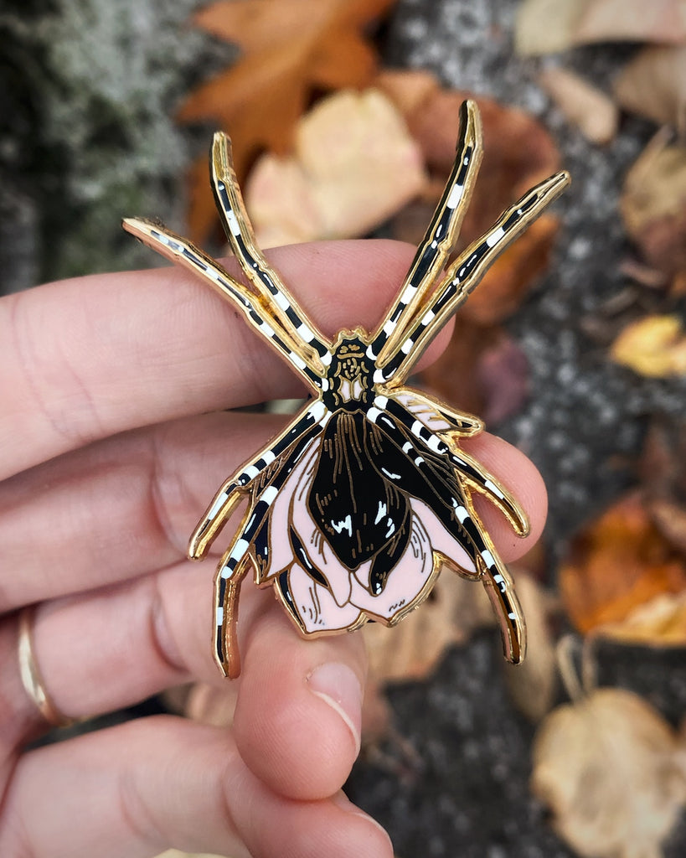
(1) For this image, determine the depth of the gold ring at <35, 674>. Use centimeters. Roughly is fine.
Solution: 14
(2) Tell me how far into the scene the spider enamel pin at <359, 436> sits, measured from the camera. Use centimeters. Roughly is fine.
Solution: 12
